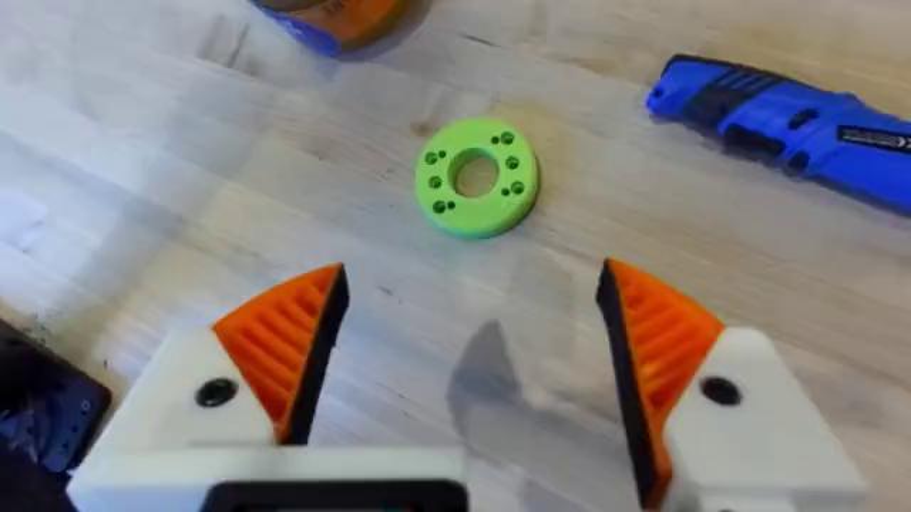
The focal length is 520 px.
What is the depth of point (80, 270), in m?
0.46
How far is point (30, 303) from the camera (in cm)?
46.7
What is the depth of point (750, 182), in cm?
34.8
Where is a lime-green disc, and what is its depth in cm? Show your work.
Location: (476, 218)
Edges: (416, 177), (538, 177)
Apparent size = 538 - 416 = 122 px
Physical size: about 8.9 cm
Depth = focal length * physical size / apparent size = 520 * 8.9 / 122 = 37.9 cm
